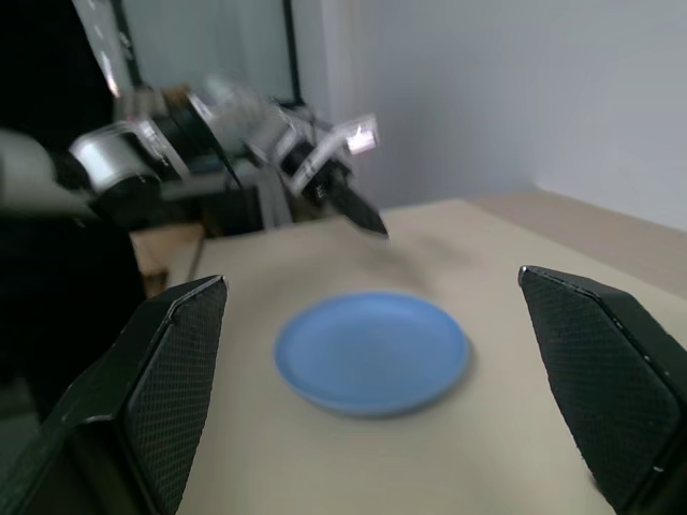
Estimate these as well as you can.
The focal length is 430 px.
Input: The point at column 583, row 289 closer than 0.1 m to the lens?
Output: yep
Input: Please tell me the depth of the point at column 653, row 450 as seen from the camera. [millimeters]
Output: 61 mm
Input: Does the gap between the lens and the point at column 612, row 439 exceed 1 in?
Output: yep
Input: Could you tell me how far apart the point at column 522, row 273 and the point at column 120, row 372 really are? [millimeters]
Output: 89 mm
